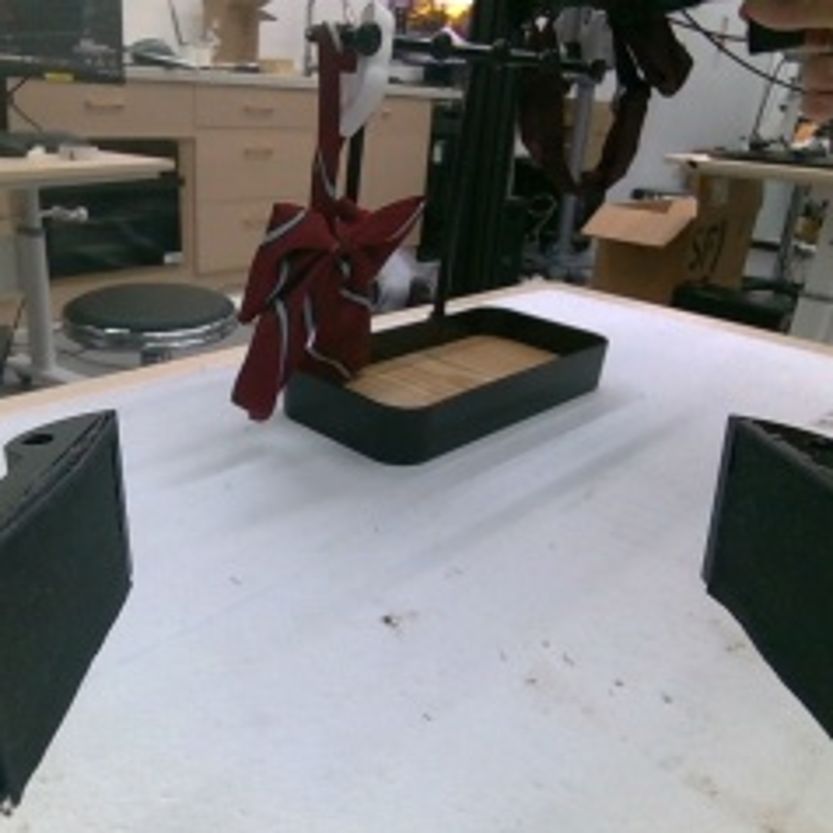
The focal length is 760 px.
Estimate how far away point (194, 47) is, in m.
2.876
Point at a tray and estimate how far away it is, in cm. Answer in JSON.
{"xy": [537, 369], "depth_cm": 41.3}
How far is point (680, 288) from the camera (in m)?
2.223
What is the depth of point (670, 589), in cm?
28.0
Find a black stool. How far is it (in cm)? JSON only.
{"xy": [155, 320], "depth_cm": 132.9}
